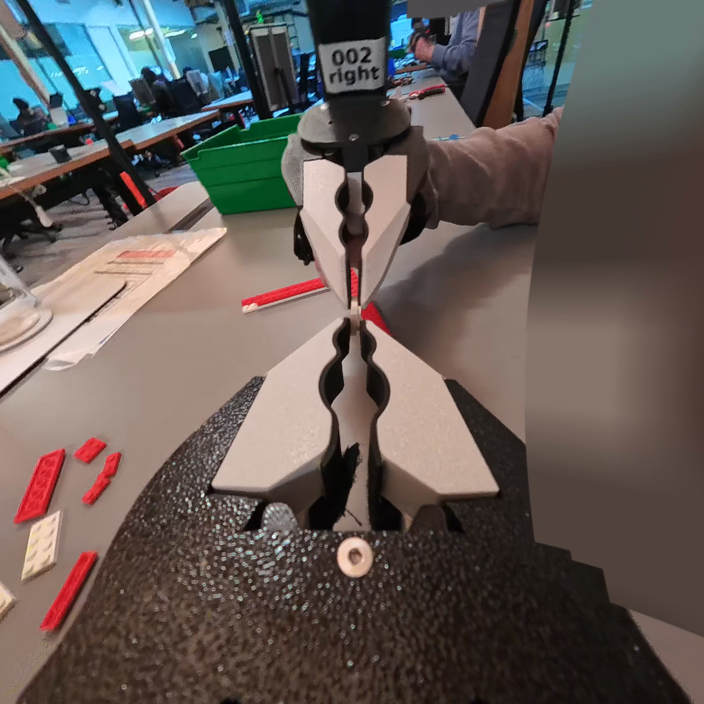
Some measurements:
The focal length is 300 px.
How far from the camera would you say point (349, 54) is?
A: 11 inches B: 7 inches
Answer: B
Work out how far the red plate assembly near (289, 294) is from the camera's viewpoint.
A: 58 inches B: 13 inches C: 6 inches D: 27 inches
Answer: B
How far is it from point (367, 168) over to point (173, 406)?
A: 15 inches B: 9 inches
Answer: B
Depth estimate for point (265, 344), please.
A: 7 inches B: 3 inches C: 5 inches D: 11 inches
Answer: D
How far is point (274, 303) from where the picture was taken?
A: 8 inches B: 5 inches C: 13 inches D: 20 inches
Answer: C
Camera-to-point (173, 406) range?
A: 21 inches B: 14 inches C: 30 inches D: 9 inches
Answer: D
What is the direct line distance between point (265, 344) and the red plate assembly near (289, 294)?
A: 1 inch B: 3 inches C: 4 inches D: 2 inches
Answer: B
